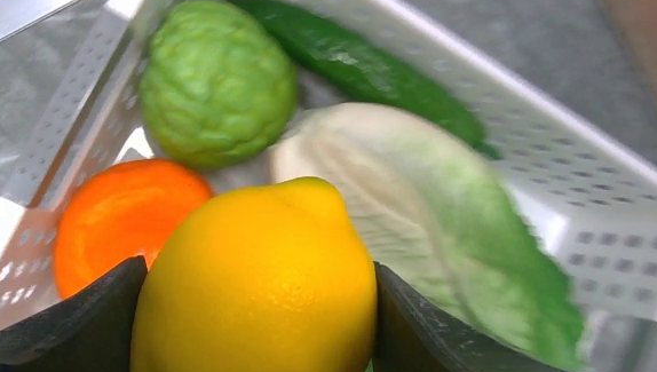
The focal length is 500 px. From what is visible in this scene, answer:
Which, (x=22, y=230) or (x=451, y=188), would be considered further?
(x=451, y=188)

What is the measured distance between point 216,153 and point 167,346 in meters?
0.118

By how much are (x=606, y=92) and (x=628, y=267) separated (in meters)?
0.133

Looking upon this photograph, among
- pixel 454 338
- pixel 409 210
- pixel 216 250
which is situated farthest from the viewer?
pixel 409 210

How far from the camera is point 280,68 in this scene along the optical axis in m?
0.216

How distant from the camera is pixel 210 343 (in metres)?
0.105

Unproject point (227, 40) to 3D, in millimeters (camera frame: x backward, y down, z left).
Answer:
(-200, -59, 41)

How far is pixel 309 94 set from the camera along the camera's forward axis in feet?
0.918

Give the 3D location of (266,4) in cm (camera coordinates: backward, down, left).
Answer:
(-23.2, -8.4, 3.0)

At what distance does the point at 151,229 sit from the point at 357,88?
114mm

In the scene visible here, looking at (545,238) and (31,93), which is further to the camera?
(545,238)

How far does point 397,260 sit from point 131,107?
0.144 m

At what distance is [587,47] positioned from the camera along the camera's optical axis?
13.82 inches

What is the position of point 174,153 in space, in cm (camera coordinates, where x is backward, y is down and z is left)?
(-21.5, -1.4, 6.8)

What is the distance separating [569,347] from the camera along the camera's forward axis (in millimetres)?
216

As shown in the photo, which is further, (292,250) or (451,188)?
(451,188)

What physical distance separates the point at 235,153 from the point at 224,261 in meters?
0.111

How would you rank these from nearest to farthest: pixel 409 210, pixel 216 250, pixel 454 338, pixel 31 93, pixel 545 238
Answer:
pixel 454 338
pixel 216 250
pixel 409 210
pixel 31 93
pixel 545 238

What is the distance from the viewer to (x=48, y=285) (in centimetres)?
22.5

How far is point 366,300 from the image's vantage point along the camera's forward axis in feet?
0.402

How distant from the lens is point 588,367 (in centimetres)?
26.5

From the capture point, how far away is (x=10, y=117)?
23.8cm

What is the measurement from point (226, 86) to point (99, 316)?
0.124 metres
